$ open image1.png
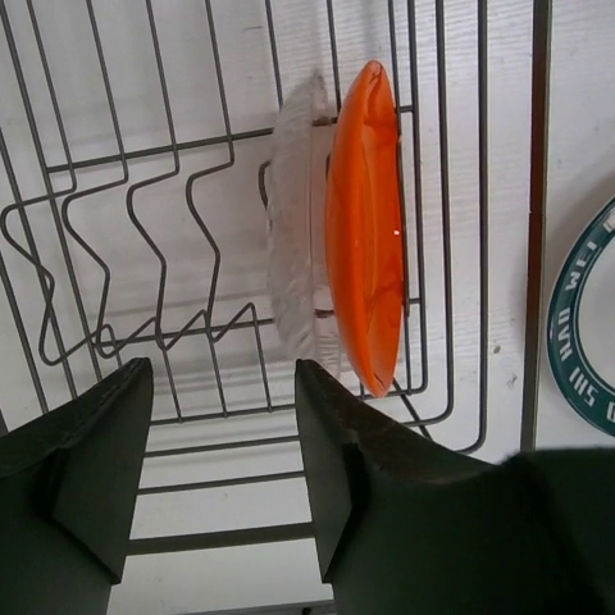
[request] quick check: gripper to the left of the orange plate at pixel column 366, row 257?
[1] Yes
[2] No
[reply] 1
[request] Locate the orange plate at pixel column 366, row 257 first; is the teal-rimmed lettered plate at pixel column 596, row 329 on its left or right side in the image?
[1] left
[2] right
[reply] 2
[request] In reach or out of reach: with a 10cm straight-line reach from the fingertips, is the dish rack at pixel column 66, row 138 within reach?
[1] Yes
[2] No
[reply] 2
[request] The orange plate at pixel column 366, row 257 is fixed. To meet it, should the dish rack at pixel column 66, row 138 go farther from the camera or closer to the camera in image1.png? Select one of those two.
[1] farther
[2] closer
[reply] 2
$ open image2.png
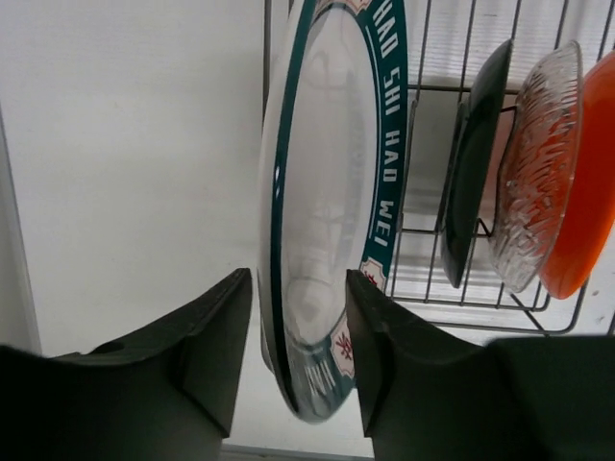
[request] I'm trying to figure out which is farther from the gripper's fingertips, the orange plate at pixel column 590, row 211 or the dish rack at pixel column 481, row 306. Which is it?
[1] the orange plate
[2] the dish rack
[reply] 2
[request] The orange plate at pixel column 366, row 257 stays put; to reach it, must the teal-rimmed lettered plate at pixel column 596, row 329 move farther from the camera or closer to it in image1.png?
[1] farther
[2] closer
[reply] 2
